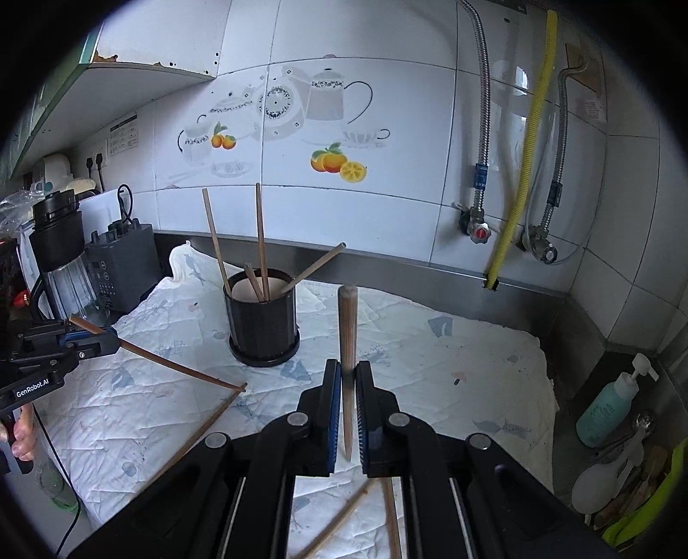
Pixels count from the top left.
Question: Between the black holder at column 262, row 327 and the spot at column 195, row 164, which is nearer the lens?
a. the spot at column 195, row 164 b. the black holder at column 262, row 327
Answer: b

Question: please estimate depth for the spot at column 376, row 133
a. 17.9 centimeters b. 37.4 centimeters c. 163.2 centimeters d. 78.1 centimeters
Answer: b

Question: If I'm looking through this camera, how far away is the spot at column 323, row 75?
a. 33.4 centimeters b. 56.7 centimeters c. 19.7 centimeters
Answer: a

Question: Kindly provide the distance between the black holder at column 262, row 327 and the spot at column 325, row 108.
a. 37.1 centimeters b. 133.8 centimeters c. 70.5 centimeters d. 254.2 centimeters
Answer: a

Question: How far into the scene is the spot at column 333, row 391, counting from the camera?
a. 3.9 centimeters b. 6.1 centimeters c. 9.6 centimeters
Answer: c

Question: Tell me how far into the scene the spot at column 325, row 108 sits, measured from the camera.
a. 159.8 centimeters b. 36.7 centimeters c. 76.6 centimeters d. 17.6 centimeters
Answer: b

